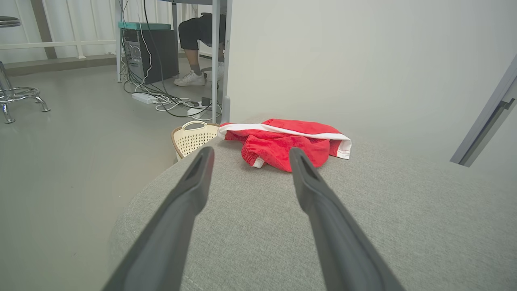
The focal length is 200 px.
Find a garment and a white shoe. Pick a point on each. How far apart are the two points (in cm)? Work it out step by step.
Garment: pixel (268, 138), depth ≈ 36.5 cm
White shoe: pixel (191, 80), depth ≈ 201.0 cm
Difference across the image ≈ 91.7 cm
Depth difference = 201.0 - 36.5 = 164.5 cm
Distance = √(difference across the image² + depth difference²) = √(91.7² + 164.5²) = 188.3 cm
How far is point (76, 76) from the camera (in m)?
2.071
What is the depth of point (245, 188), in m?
0.300
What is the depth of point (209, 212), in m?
0.259
